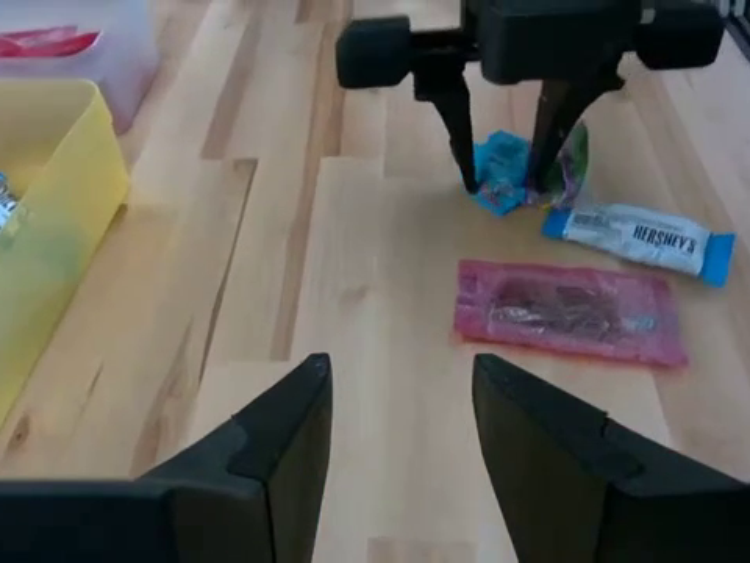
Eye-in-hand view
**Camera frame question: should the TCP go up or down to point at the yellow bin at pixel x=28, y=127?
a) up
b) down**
a)

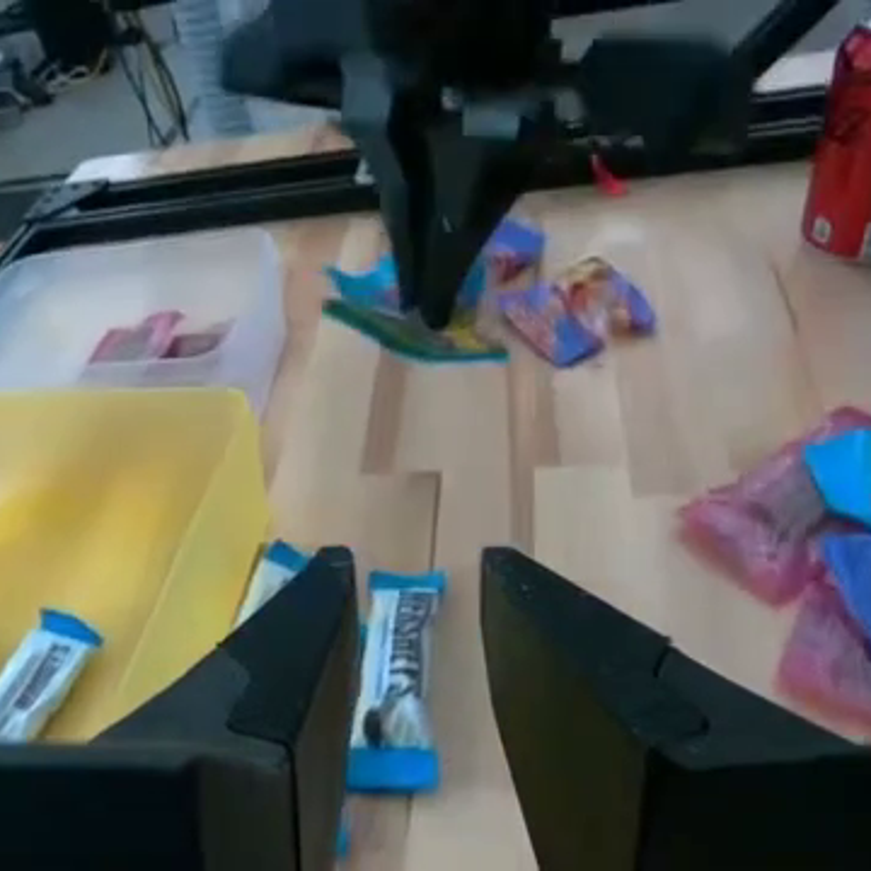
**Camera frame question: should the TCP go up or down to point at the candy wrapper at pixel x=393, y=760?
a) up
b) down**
b)

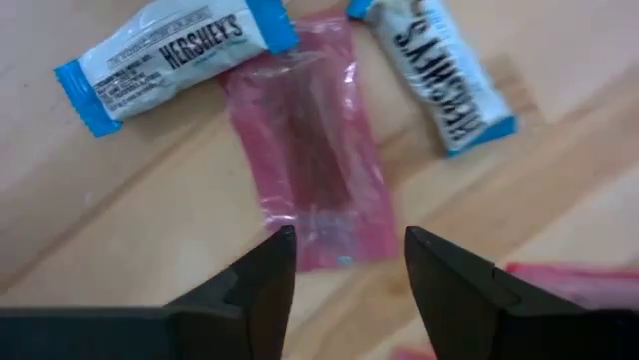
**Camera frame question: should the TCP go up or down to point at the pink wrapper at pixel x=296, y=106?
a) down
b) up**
b)

